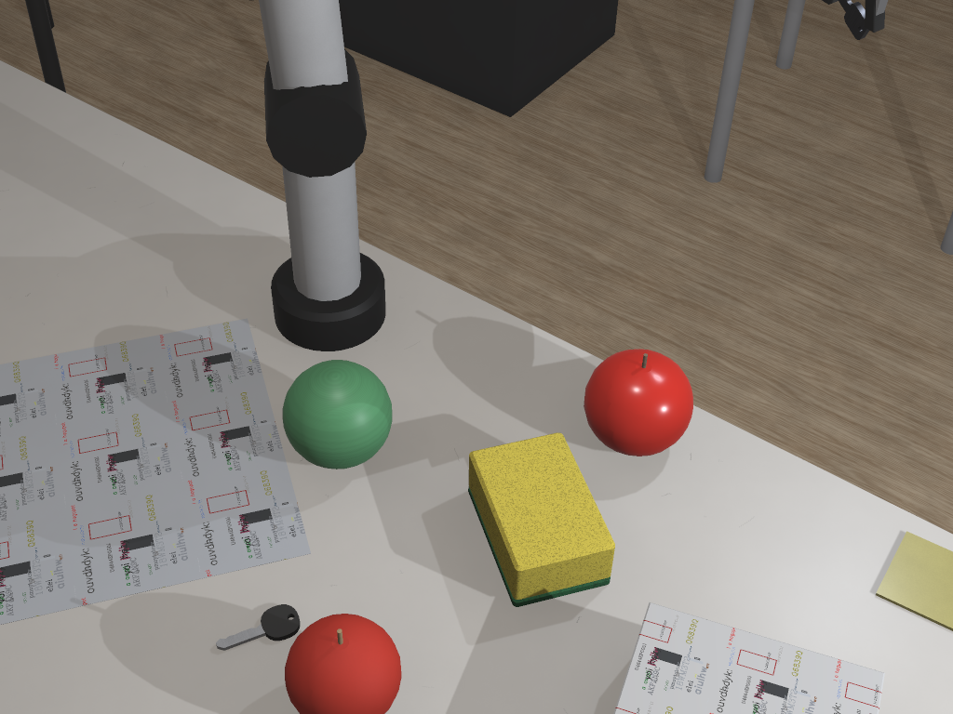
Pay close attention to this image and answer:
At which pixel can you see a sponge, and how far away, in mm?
(540, 519), 747 mm

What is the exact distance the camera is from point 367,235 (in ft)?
6.588

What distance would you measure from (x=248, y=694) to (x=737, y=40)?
1480 mm

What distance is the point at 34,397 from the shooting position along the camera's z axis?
857 millimetres

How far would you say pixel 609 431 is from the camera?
31.56 inches

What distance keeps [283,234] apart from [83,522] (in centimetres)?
28.6

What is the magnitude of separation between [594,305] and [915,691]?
4.001 ft

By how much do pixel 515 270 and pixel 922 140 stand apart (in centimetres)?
77.2

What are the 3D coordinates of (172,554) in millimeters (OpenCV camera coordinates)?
(-177, 115, 770)

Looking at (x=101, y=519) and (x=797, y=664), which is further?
(x=101, y=519)

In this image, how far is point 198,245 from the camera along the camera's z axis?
3.181 ft

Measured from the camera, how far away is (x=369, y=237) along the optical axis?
2.005 m

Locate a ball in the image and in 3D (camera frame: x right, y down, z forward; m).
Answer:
(337,414), at (-0.081, 0.033, 0.773)

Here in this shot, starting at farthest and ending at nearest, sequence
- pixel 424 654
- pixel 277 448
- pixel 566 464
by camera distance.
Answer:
pixel 277 448 → pixel 566 464 → pixel 424 654

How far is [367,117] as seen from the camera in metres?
2.231

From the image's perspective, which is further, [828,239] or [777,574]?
[828,239]

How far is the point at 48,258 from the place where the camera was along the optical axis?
956 mm

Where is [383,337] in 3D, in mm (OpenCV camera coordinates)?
(-63, -14, 905)

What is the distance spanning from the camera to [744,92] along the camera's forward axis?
7.574ft
